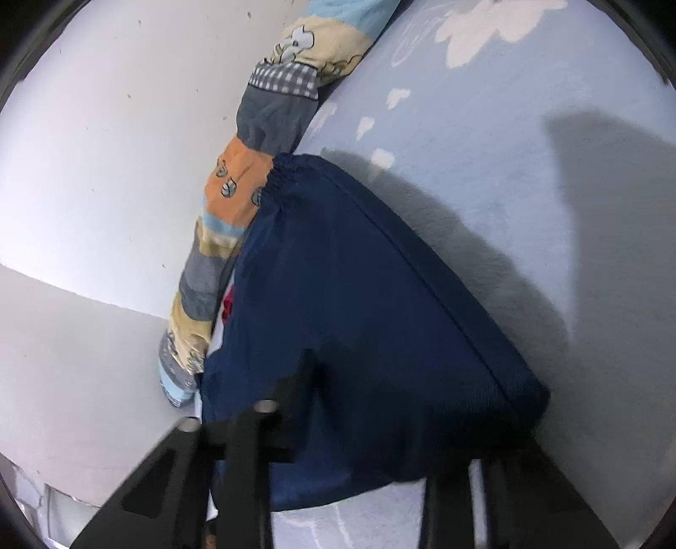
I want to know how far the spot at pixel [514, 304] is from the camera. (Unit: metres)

0.073 metres.

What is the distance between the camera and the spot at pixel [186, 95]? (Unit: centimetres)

60.9 centimetres.

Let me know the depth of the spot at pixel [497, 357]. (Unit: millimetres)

67 millimetres.

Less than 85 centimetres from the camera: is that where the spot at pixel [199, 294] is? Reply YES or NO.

YES.

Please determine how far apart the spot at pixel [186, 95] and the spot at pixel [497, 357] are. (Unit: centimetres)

107.8 centimetres.

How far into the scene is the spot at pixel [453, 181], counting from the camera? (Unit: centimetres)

10.7 centimetres.

